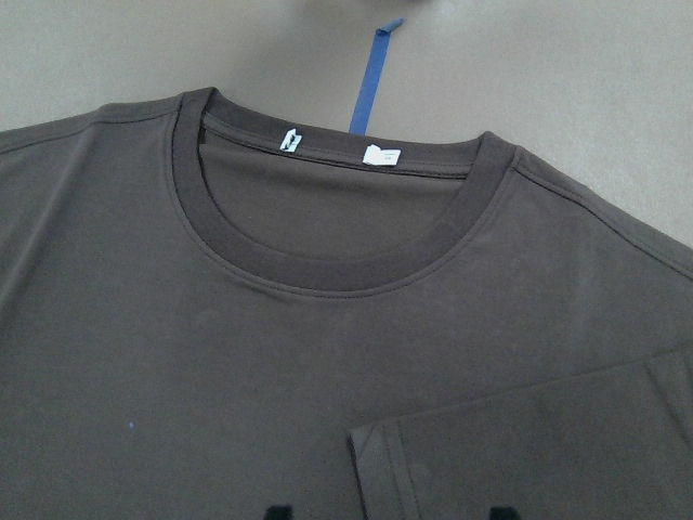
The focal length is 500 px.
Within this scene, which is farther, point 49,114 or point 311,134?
point 49,114

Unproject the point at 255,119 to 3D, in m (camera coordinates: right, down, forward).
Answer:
(-0.056, -0.083, 0.301)

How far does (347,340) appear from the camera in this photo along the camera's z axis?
9.69 inches

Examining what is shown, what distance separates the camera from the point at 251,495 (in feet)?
0.74

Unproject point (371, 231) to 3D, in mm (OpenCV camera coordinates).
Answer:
(13, -14, 267)

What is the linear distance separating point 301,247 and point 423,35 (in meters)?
0.16

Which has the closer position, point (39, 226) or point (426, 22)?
point (39, 226)

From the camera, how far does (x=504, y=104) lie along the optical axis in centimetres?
28.8

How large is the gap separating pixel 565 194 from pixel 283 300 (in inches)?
6.17

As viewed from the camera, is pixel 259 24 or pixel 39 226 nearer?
pixel 39 226

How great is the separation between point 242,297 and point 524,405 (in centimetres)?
14.7

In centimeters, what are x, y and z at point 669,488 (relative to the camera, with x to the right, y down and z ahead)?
(13.3, 9.5, 20.6)

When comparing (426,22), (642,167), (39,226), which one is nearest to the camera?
(642,167)

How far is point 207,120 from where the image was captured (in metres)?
0.30

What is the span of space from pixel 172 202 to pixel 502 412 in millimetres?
208

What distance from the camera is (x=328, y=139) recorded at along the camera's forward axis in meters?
0.29

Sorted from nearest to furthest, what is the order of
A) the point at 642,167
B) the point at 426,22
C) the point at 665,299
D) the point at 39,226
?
the point at 665,299 < the point at 642,167 < the point at 39,226 < the point at 426,22

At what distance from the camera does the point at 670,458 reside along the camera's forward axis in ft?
0.69

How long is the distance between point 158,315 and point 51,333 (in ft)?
0.19

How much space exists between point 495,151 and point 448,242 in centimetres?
5.9

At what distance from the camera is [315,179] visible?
0.28m

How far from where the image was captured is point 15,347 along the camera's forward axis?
0.26m

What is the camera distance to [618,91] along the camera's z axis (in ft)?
0.93
